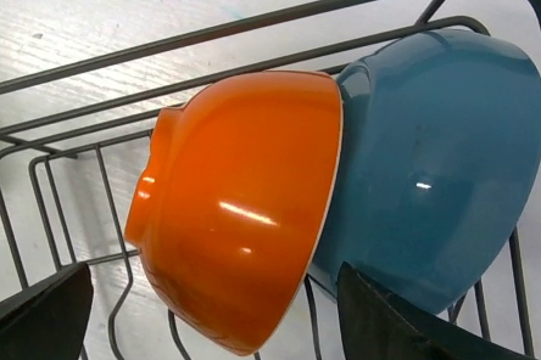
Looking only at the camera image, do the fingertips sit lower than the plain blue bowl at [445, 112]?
yes

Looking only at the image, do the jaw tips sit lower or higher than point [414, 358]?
higher

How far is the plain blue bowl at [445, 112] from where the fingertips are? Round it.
about 9 cm

